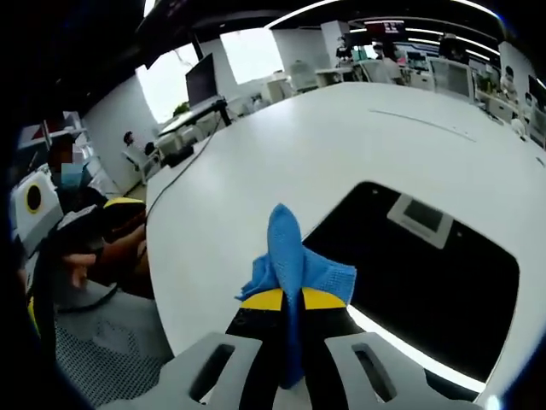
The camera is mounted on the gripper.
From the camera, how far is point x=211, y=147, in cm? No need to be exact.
about 48 cm
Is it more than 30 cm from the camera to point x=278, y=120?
yes
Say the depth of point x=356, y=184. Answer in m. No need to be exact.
about 0.20 m
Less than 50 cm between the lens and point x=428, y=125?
yes
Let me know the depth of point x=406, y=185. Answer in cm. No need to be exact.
about 18 cm
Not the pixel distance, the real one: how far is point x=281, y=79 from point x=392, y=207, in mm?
about 4185 mm
